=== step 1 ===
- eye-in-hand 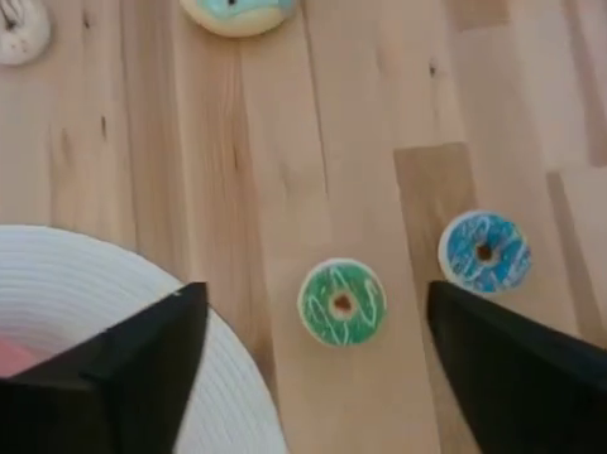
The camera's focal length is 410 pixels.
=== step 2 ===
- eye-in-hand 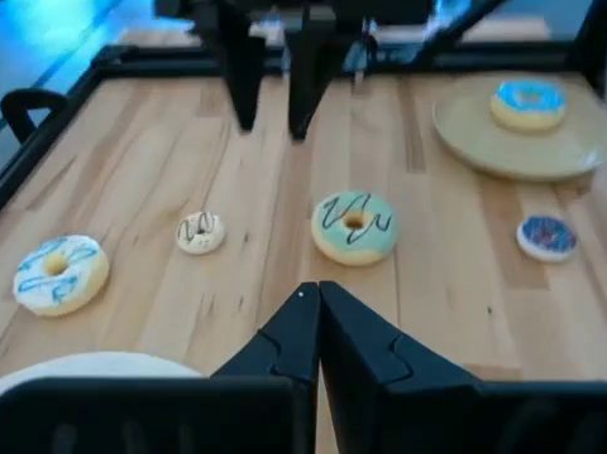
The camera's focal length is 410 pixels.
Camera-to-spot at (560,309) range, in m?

About 0.352 m.

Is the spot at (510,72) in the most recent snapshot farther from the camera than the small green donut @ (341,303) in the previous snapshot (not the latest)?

Yes.

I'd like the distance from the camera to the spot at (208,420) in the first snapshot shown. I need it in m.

About 0.229 m.

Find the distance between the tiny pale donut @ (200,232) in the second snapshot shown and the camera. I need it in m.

About 0.407 m.

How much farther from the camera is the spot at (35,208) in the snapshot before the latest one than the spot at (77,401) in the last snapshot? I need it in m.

0.216 m.

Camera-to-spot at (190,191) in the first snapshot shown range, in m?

About 0.253 m.

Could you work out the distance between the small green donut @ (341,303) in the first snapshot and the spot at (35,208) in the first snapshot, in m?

About 0.200 m.

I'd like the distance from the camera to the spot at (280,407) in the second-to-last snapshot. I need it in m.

About 0.233 m.

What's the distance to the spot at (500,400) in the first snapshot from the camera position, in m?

About 0.079 m.

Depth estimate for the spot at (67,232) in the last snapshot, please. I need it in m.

About 0.434 m.

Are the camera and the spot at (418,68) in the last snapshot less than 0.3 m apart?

No.

